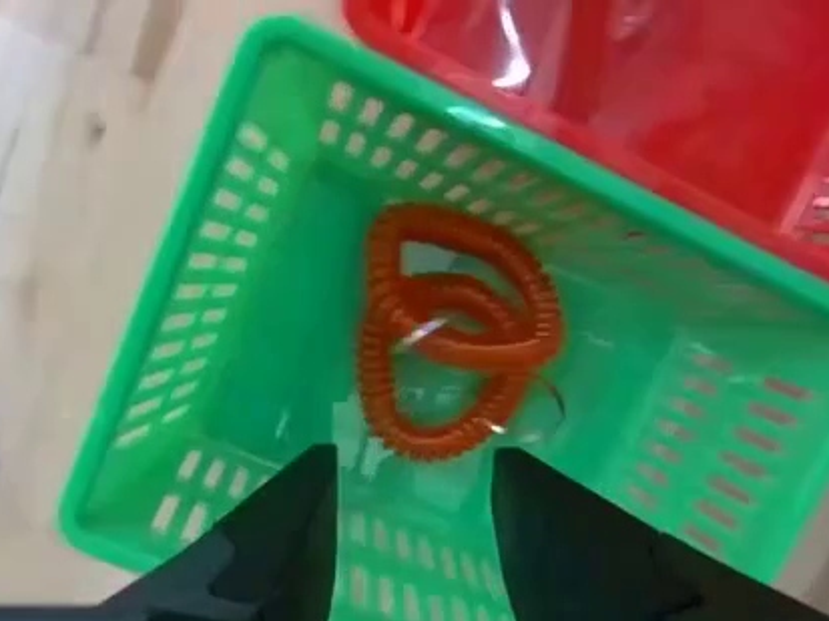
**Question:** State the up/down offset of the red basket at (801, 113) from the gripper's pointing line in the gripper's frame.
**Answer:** up 6.1 centimetres

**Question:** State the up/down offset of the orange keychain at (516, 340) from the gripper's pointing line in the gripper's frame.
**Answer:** up 0.4 centimetres

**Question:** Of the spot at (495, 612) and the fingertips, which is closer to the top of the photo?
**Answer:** the fingertips

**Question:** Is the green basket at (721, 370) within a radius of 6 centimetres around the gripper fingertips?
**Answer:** no

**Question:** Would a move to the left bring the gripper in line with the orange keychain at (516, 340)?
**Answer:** no

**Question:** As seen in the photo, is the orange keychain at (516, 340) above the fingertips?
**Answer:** yes

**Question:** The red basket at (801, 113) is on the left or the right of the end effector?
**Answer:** right

